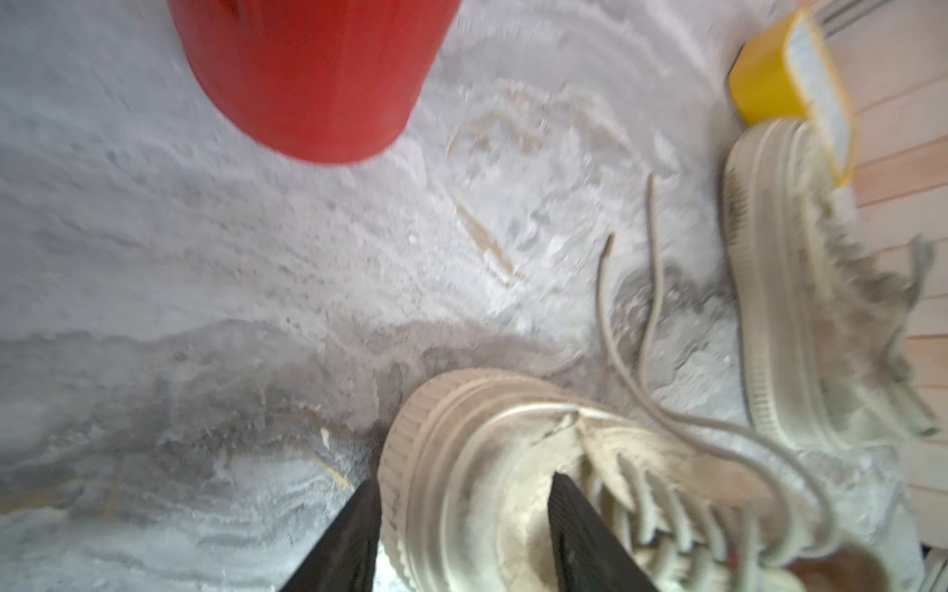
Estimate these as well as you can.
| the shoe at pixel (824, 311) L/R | right |
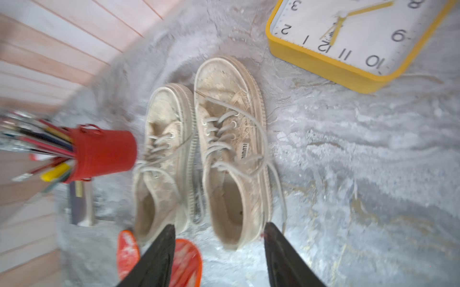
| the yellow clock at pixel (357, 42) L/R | right |
